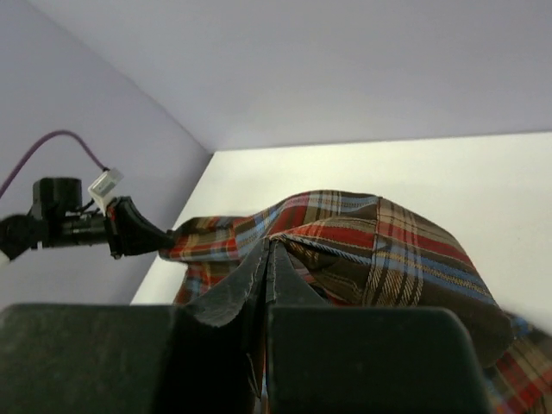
Prompt: At what distance from the camera does the spot at (469, 50) appear? No need to be exact.
Response: About 40 cm.

Prompt: At what distance from the camera does the spot at (132, 313) appear? No need to be exact.
Response: About 3 cm.

Prompt: At what distance from the camera does the spot at (27, 178) appear? No need to be exact.
Response: About 71 cm.

Prompt: At what distance from the camera does the spot at (506, 198) appear? No need to be exact.
Response: About 43 cm.

Prompt: At what distance from the camera does the spot at (179, 45) appear? No need to be exact.
Response: About 63 cm.

